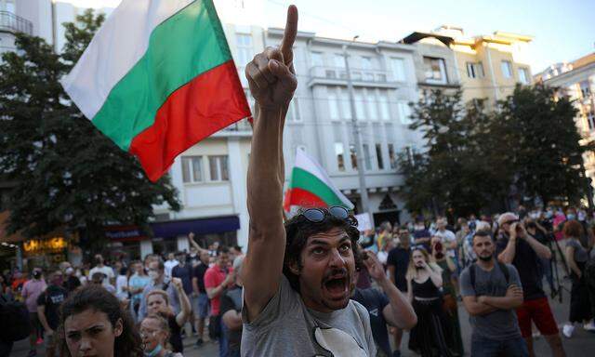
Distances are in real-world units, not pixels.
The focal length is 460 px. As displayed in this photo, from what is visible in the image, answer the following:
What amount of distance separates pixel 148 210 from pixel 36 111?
5.82m

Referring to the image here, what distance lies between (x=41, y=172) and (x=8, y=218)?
2875 mm

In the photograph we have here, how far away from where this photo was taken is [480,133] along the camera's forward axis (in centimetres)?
2711

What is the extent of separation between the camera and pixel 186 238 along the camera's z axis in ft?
78.9

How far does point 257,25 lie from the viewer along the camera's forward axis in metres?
28.0

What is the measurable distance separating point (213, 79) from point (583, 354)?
587 cm

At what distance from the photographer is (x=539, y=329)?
17.6 feet

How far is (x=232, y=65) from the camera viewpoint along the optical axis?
13.4 feet

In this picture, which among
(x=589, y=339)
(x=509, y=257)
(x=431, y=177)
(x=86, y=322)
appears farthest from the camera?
(x=431, y=177)

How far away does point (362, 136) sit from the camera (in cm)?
3042

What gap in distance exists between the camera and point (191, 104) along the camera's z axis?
13.7 ft

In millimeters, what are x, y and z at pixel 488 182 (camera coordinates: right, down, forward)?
(11126, 244, 26641)

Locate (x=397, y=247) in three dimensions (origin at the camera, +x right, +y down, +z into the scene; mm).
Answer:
(1678, 1163, 7680)

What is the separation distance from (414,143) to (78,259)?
2247cm

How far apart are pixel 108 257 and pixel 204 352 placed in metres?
13.5

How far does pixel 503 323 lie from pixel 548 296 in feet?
22.8

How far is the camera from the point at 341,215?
201 centimetres

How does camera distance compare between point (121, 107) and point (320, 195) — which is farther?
point (320, 195)

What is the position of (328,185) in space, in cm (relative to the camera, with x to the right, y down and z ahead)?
(52, 12, 764)

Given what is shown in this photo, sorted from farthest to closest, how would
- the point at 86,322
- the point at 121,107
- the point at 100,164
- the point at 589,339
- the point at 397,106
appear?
the point at 397,106, the point at 100,164, the point at 589,339, the point at 121,107, the point at 86,322

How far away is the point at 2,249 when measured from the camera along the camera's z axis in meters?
2.97

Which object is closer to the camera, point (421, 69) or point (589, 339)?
point (589, 339)
